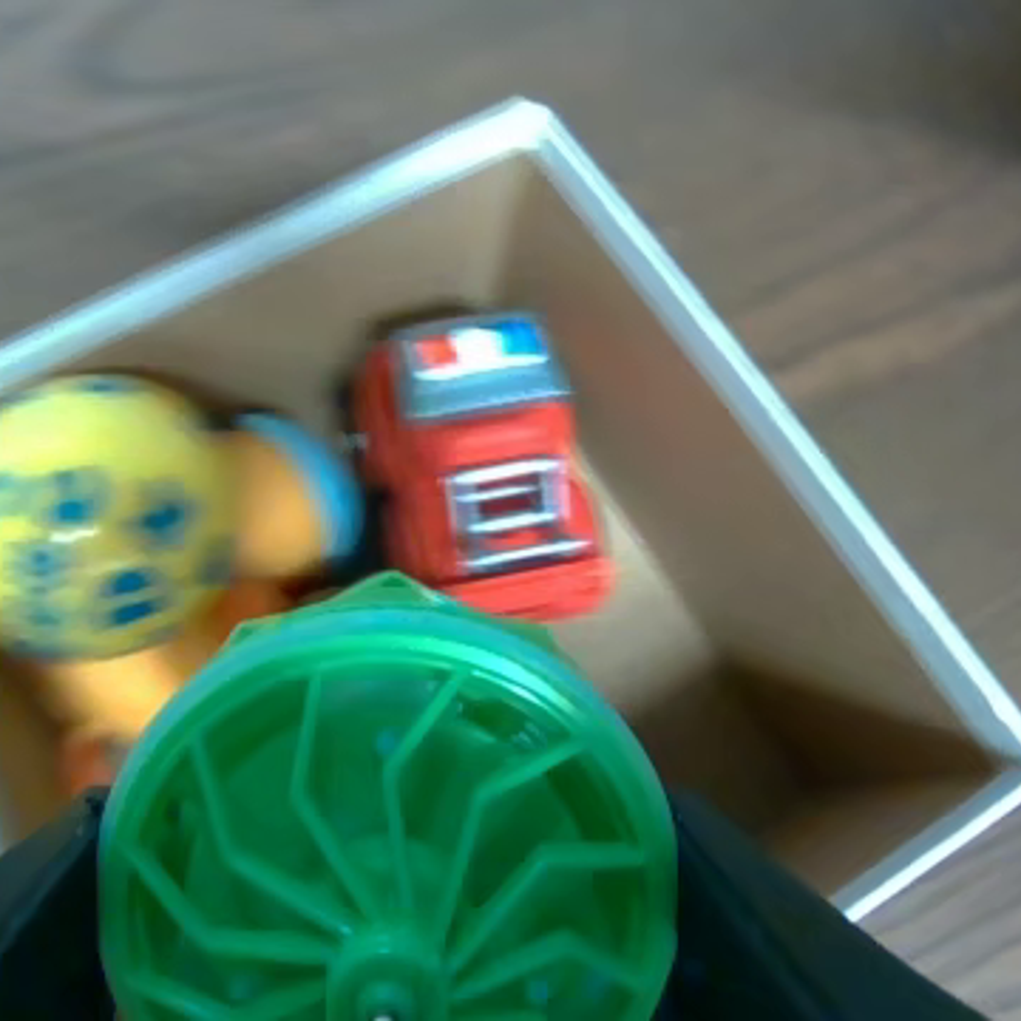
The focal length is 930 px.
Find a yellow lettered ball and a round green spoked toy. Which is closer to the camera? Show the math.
Yellow lettered ball: pixel (77, 500), depth ≈ 18.1 cm
Round green spoked toy: pixel (387, 832), depth ≈ 7.6 cm
Depths: 7.6 < 18.1
Answer: round green spoked toy
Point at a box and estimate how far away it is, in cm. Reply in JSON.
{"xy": [778, 656], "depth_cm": 24.4}
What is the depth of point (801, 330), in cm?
31.8
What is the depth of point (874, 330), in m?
0.32
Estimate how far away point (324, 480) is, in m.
0.25
